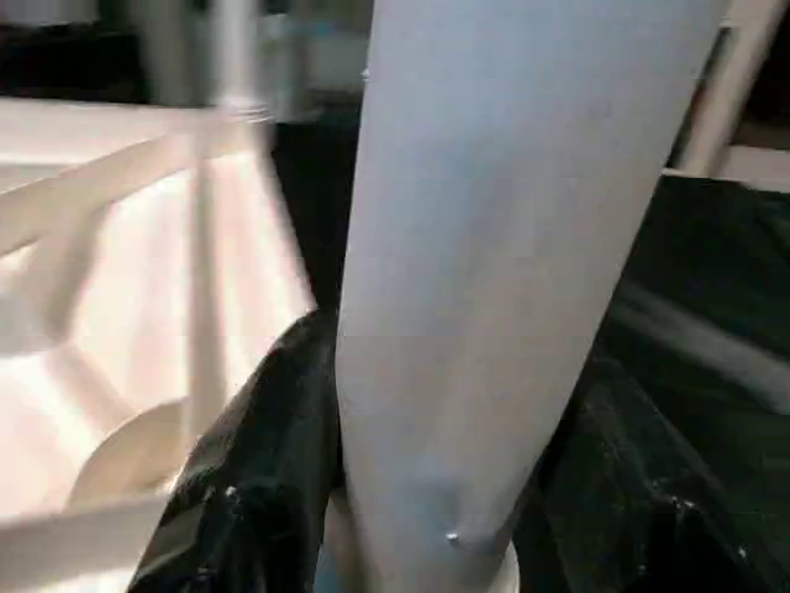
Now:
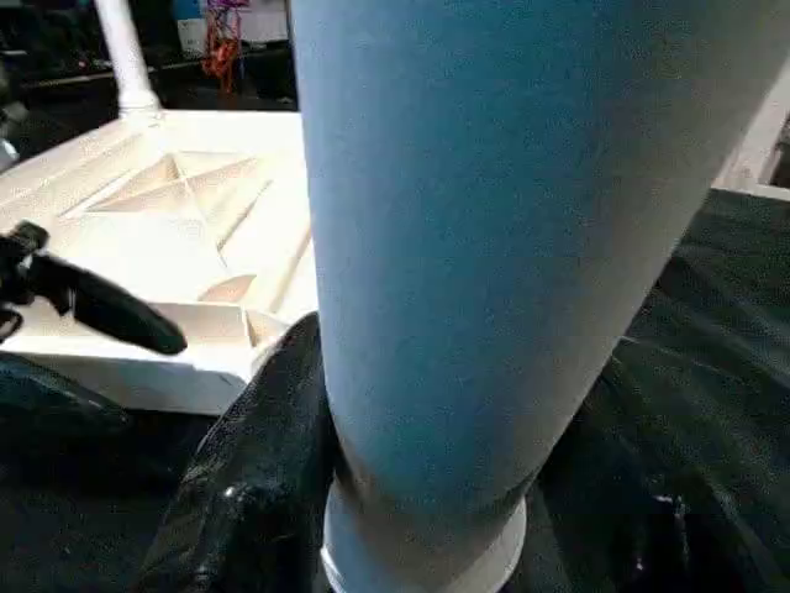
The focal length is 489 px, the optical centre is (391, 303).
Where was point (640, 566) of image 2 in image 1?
on the gripper
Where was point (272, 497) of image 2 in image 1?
on the gripper
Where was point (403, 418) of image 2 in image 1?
moved
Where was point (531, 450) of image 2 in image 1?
on the gripper
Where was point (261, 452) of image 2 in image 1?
on the gripper
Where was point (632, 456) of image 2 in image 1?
on the gripper
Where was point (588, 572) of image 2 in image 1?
on the gripper
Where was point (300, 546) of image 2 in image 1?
on the gripper
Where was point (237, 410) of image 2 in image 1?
on the gripper
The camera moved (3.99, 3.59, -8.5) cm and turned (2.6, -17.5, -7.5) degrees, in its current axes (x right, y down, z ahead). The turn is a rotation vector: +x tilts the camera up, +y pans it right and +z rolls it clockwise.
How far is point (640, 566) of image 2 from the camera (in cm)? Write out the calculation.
In image 1: it moves with the camera, so can't triangulate
Depth by eye ≈ 6.3 cm
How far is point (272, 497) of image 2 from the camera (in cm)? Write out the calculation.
In image 1: it moves with the camera, so can't triangulate
Depth by eye ≈ 6.0 cm
